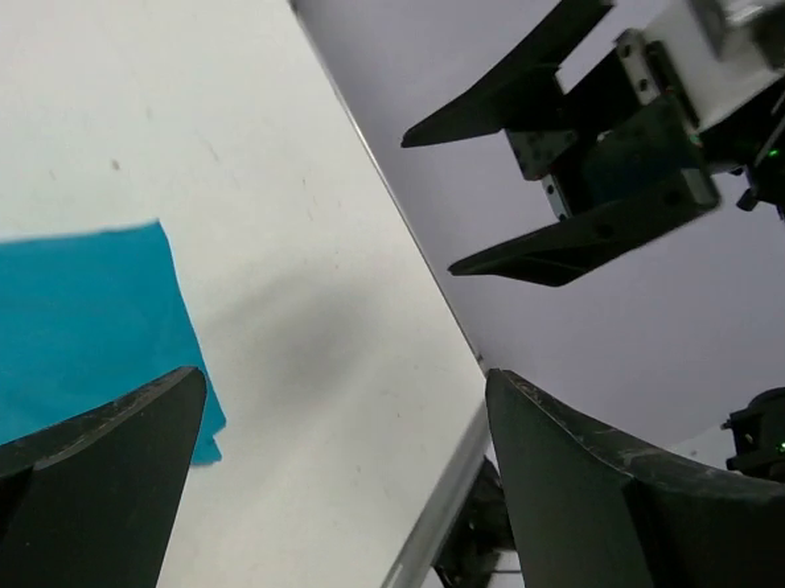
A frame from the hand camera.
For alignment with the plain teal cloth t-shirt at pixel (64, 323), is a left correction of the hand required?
yes
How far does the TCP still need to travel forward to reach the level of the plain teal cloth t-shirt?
around 0.134 m
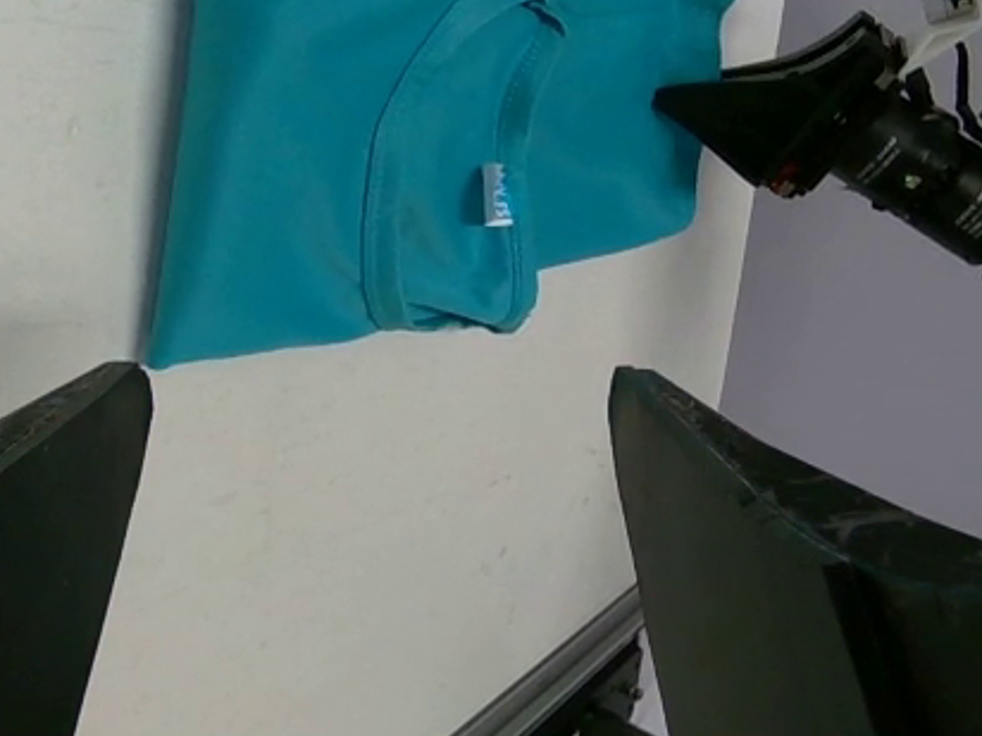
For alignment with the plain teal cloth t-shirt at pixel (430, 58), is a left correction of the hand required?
no
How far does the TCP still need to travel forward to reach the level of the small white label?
around 0.195 m
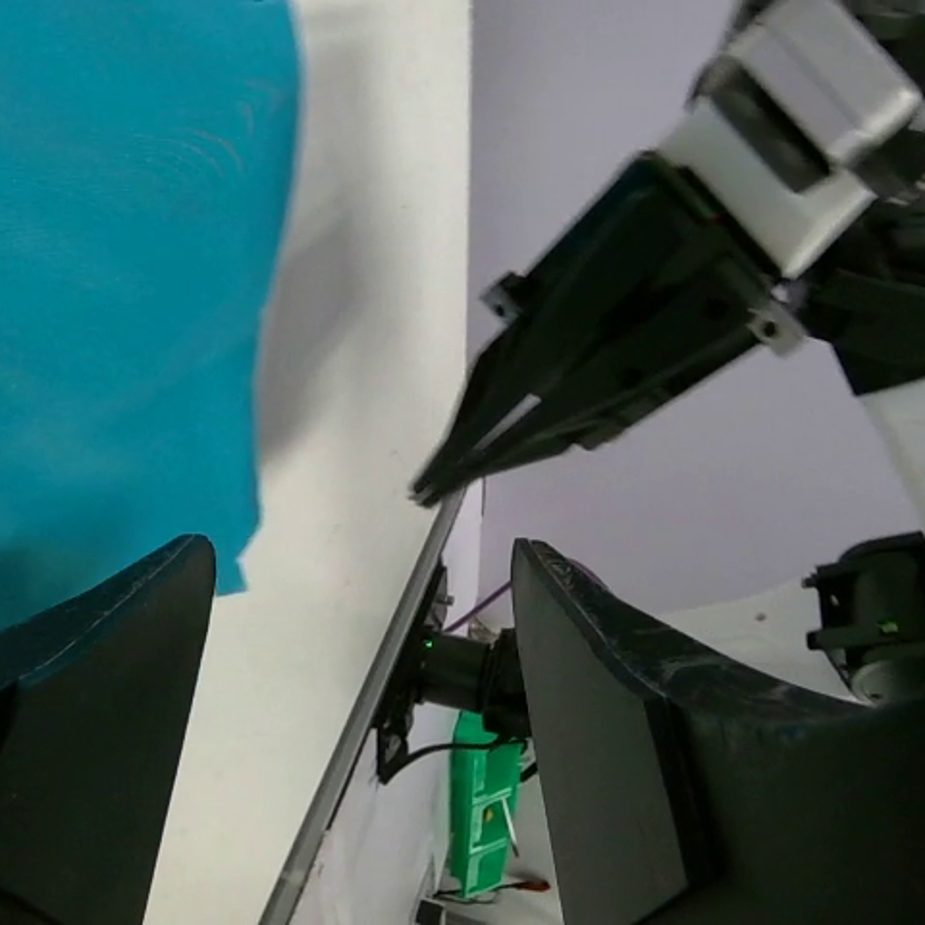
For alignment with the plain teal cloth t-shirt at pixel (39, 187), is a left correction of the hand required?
yes
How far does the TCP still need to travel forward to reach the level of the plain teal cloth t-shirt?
around 0.047 m
